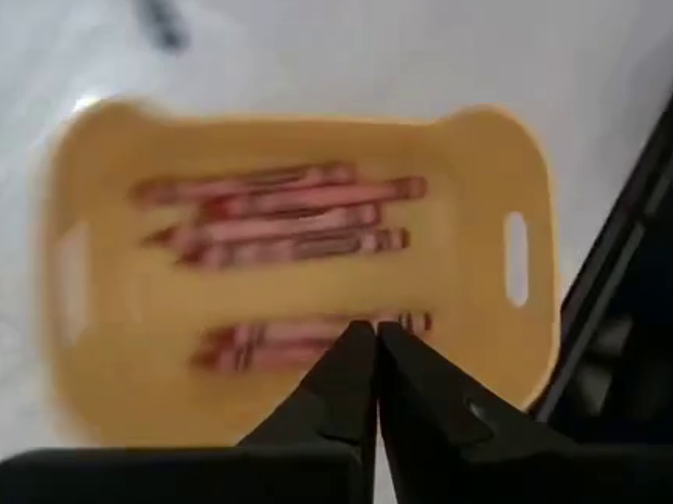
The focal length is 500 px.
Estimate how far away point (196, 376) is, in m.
0.180
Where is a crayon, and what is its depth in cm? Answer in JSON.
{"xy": [402, 189], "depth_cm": 19.6}
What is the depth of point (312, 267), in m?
0.190
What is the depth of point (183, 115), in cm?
19.2
